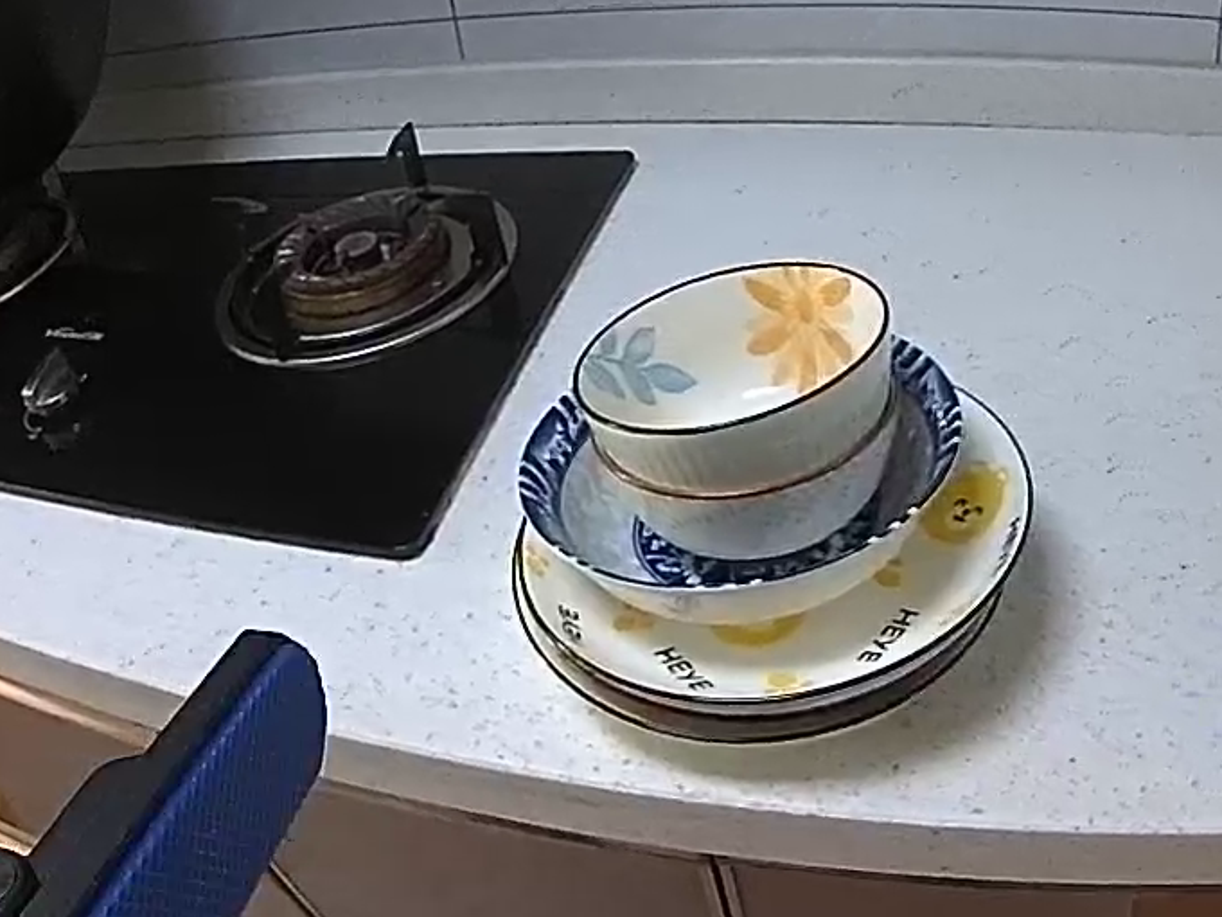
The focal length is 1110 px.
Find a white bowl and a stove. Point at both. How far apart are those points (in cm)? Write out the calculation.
White bowl: at (771, 524), depth ≈ 36.7 cm
Stove: at (283, 353), depth ≈ 60.7 cm
Difference in the image plane ≈ 29.2 cm
Depth difference = 60.7 - 36.7 = 24.0 cm
Total distance = √(difference in the image plane² + depth difference²) = √(29.2² + 24.0²) = 37.8 cm
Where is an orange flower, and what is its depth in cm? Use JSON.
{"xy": [802, 337], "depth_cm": 44.3}
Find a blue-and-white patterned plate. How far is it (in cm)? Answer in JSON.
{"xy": [572, 507], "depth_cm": 42.2}
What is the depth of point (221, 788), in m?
0.086
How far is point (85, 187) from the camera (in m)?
0.849
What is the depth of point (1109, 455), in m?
0.504
